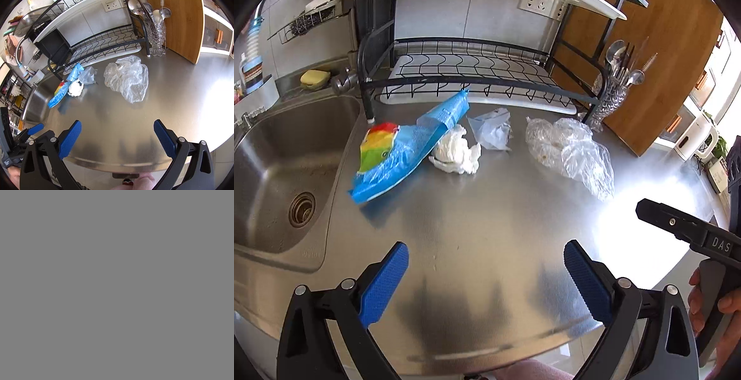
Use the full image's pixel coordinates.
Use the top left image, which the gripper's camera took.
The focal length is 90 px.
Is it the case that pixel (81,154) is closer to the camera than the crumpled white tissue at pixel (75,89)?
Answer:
yes
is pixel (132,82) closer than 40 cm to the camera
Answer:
yes
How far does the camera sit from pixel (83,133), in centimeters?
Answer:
approximately 20.7 cm
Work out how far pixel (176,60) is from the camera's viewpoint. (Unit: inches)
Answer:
approximately 9.3 in
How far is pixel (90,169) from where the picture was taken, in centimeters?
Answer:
approximately 15.0 cm
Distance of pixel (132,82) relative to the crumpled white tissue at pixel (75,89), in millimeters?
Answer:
approximately 187 mm
